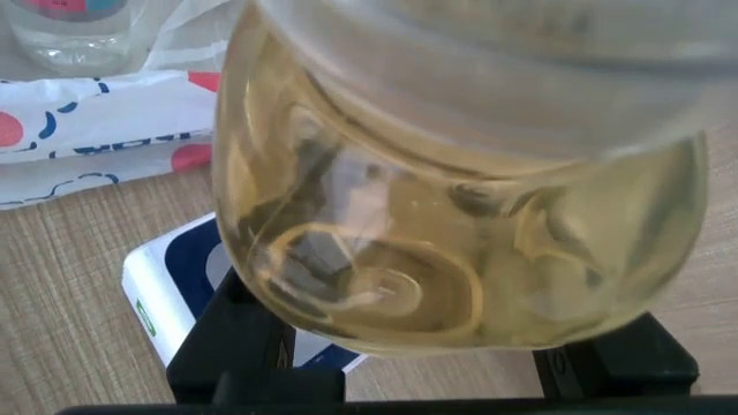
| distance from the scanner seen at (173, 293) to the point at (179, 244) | 0.02m. |
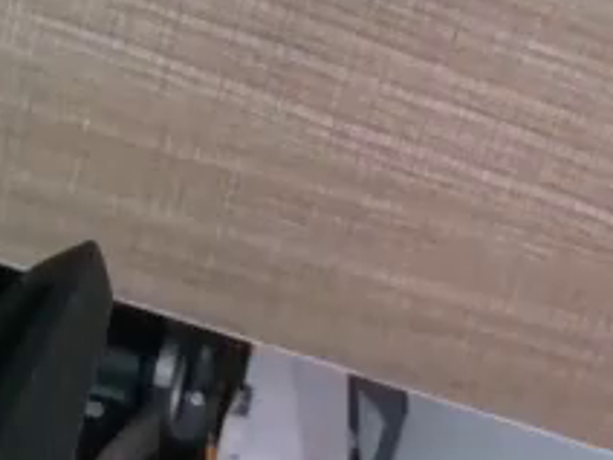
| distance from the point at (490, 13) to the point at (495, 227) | 0.05m. |
